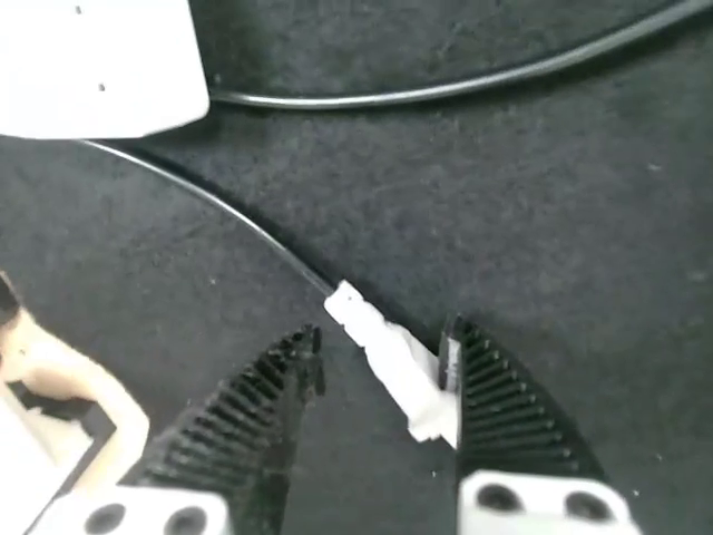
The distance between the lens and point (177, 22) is 0.10 m.
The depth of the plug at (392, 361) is 0.12 m.
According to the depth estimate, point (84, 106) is 0.10 m from the camera.
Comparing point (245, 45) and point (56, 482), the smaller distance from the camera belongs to point (245, 45).
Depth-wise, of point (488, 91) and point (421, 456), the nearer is point (488, 91).
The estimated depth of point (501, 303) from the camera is 0.13 m.
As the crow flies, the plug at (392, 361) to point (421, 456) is 0.05 m.
